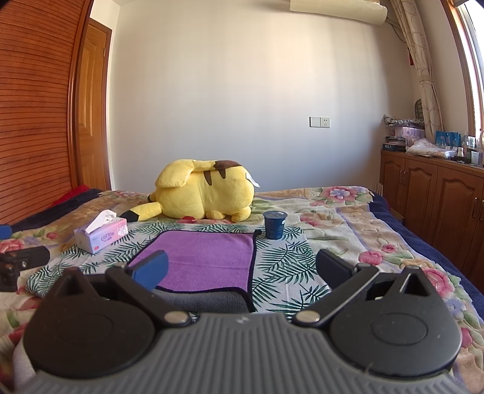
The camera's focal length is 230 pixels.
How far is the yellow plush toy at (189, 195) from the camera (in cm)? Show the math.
Real size ≈ 21.4 cm
Edge pixels: (189, 159), (189, 216)
Apparent size = 216 − 159 = 57 px
Depth = focal length × real size / apparent size = 230 × 21.4 / 57 = 86.4 cm
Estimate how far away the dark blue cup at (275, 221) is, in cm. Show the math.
Real size ≈ 7.9 cm
Edge pixels: (275, 210), (275, 239)
Apparent size = 239 − 210 = 29 px
Depth = focal length × real size / apparent size = 230 × 7.9 / 29 = 62.7 cm
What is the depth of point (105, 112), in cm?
170.5
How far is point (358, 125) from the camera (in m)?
1.619
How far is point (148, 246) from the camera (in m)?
0.543
